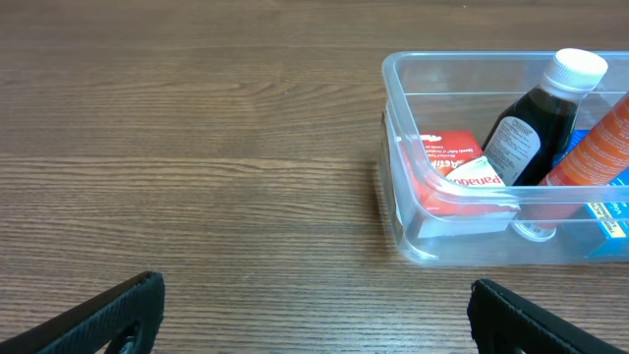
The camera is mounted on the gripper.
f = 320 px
> The dark bottle seen at (529, 136): how wide (cm)? Roughly is fine.
4
